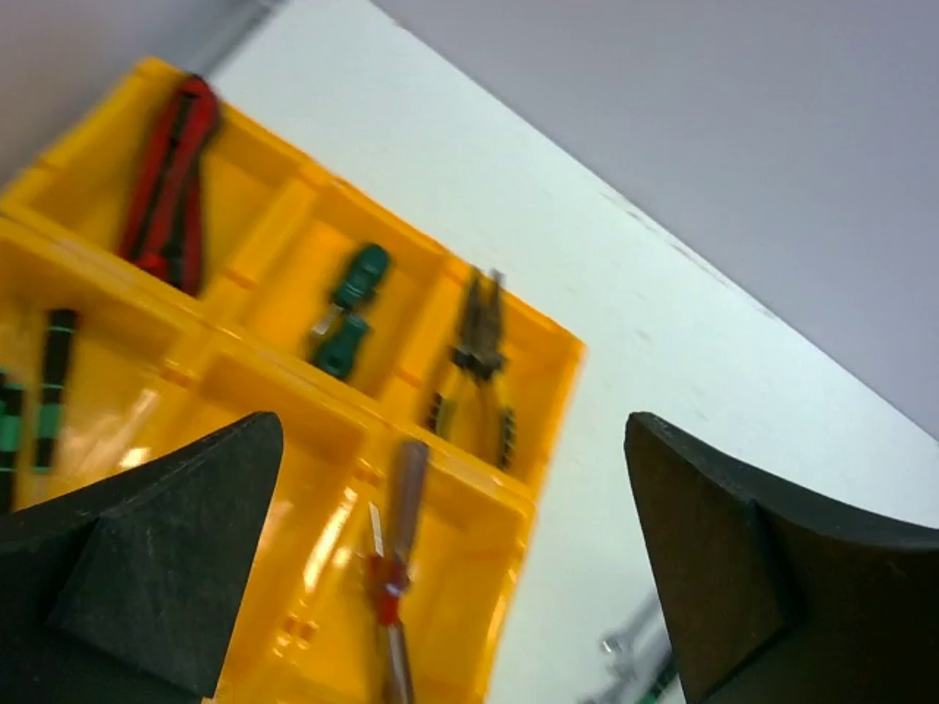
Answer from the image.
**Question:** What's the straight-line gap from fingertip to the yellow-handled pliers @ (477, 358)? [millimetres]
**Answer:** about 288 millimetres

